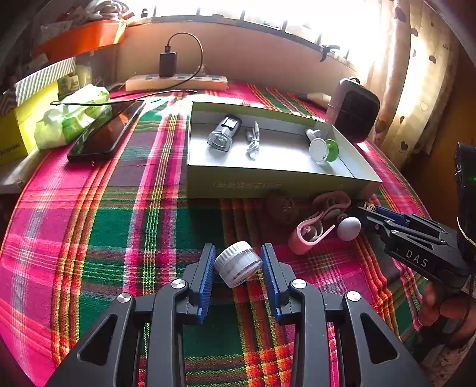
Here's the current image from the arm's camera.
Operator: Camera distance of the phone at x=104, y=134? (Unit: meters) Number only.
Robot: 0.183
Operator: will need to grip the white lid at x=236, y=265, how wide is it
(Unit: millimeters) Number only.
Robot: 26
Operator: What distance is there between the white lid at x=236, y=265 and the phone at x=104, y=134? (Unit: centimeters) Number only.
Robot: 23.1
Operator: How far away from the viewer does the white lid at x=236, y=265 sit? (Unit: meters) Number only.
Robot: 0.100
